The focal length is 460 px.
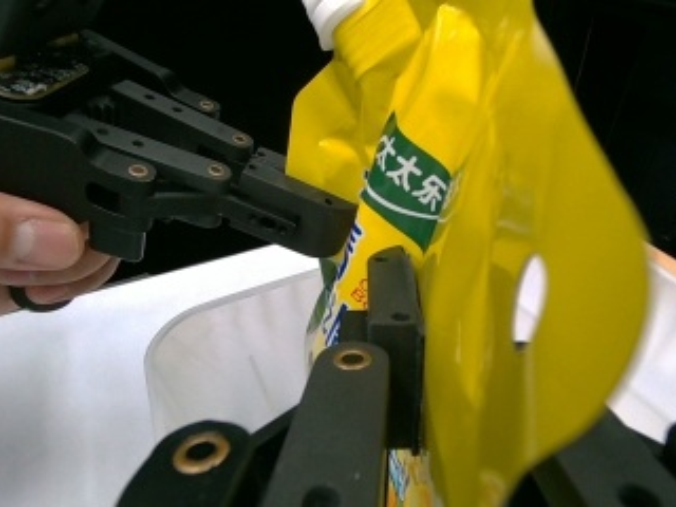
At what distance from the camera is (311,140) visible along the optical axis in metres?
0.163

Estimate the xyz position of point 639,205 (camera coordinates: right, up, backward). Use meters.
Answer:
(0.925, 0.147, -1.334)

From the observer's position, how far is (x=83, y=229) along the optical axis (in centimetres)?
14.7

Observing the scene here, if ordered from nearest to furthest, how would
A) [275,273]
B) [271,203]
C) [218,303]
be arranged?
1. [271,203]
2. [218,303]
3. [275,273]

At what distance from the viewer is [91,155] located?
0.430 ft

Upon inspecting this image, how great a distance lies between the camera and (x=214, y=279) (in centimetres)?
36.1

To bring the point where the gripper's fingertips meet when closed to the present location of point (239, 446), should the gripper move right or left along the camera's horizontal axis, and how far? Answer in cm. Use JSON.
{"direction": "left", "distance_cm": 3.0}

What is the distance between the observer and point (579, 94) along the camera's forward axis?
117.8 cm

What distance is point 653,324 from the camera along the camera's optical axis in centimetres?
22.2

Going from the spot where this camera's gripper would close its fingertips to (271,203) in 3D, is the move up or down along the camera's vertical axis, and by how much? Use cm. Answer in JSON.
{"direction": "up", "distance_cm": 2.3}

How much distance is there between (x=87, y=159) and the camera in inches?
5.07

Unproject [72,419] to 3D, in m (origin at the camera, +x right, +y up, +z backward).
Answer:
(-0.148, -0.093, -0.269)

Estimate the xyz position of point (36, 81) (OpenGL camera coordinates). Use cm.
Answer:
(-8.6, 4.9, -13.8)

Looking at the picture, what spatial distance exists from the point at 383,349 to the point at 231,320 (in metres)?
0.151

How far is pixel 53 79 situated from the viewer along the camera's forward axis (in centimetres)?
14.2

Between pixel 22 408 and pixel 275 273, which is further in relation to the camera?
pixel 275 273

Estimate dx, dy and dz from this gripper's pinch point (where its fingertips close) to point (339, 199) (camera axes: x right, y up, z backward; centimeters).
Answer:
(-1.7, 2.5, -4.7)

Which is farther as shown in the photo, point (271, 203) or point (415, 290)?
point (271, 203)

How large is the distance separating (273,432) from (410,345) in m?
0.027

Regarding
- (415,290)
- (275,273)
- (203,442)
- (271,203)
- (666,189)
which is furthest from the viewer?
(666,189)

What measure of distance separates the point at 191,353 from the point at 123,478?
88mm

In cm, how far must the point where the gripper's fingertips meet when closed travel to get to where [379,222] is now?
1.6

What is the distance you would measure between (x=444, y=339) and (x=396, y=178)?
0.041 meters

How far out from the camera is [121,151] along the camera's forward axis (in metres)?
0.138

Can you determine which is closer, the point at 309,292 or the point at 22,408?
the point at 309,292

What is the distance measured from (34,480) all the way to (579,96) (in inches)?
52.99
